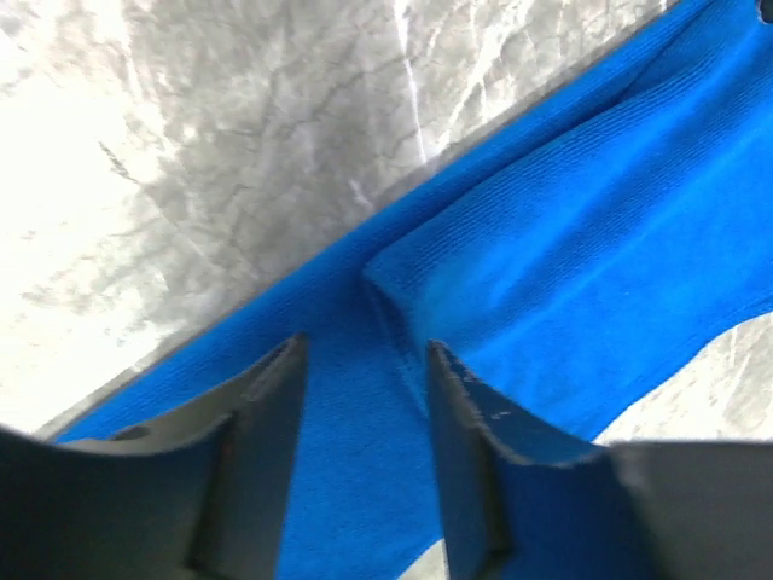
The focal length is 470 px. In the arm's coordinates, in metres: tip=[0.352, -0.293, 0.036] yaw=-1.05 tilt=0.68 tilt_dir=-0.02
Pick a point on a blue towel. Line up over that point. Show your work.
Blue towel: pixel (592, 244)
Where the gripper would land: (349, 330)
Offset right in the image ≈ 0.087 m
Offset up in the image ≈ 0.027 m
Image right, in the arm's axes = (cos(yaw), sin(yaw)) = (cos(-1.05), sin(-1.05)) = (0.498, -0.867)
Image up, in the arm's axes = (-sin(yaw), cos(yaw)) = (0.867, 0.498)
Move = offset right × image right + offset up × image up = 0.087 × (0.498, -0.867) + 0.027 × (0.867, 0.498) = (0.067, -0.062) m
Target = tip + move = (0.352, -0.293) + (0.067, -0.062) = (0.419, -0.355) m
Length of the move = √(0.067² + (-0.062)²) = 0.091 m
Lined up before the move (within 0.02 m)? 0.091 ≥ 0.02, so no
